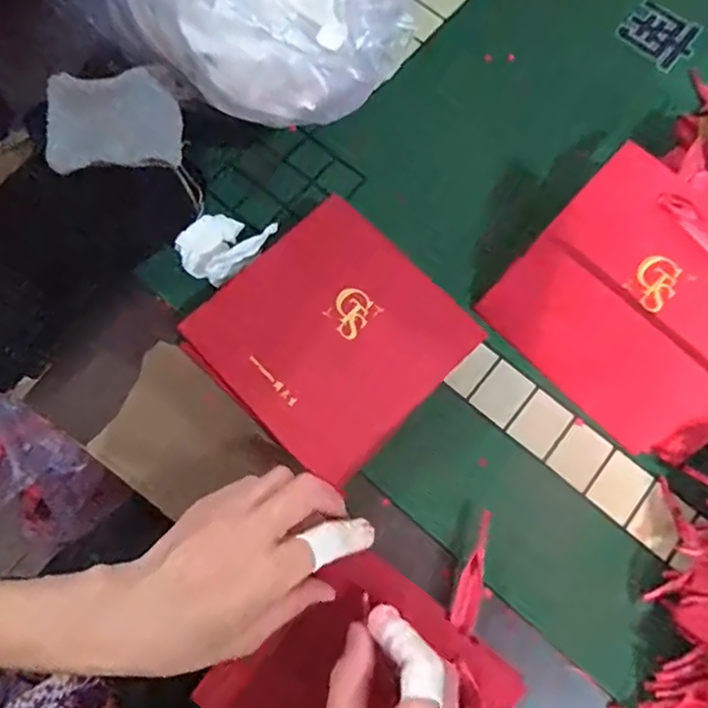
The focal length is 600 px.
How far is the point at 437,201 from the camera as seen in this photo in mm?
452

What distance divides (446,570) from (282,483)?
12.4cm

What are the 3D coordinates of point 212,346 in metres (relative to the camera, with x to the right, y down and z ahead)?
(-0.091, -0.005, 0.381)

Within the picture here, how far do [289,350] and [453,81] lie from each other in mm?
246

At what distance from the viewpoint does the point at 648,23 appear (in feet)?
1.660

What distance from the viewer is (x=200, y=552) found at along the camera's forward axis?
29.8 centimetres

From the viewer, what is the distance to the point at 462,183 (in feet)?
1.486

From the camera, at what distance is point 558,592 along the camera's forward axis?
15.29 inches

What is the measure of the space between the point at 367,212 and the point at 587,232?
0.150 meters

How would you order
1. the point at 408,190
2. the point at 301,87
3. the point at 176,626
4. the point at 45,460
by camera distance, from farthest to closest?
the point at 45,460 → the point at 408,190 → the point at 301,87 → the point at 176,626

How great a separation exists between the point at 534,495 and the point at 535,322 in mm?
112

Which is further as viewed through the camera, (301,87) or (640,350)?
(640,350)

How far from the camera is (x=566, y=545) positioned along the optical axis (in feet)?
1.297

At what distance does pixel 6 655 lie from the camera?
0.288 m

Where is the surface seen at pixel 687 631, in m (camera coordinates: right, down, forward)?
(0.187, 0.156, 0.359)

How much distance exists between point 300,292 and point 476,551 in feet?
0.629

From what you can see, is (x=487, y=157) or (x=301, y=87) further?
(x=487, y=157)

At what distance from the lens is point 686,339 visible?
14.77 inches

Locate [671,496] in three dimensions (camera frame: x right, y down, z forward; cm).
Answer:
(19.9, 8.9, 39.9)

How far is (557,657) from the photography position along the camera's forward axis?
0.379 m

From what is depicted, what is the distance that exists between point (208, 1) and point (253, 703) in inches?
15.13

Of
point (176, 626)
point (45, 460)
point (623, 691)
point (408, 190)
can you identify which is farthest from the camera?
point (45, 460)

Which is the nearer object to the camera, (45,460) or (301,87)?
(301,87)
